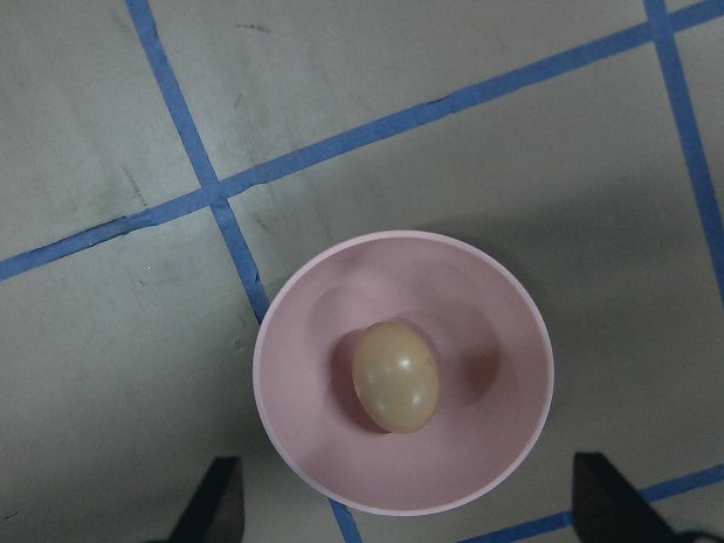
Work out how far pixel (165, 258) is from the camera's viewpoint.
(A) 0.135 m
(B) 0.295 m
(B)
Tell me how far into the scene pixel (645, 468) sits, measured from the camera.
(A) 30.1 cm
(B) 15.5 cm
(A)
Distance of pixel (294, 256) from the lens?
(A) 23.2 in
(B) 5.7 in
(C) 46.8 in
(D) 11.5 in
(D)
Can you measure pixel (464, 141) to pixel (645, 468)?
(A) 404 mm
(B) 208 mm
(B)
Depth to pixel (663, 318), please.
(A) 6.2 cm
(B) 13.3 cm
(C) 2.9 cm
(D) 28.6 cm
(D)
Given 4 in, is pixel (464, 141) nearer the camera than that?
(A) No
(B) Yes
(A)
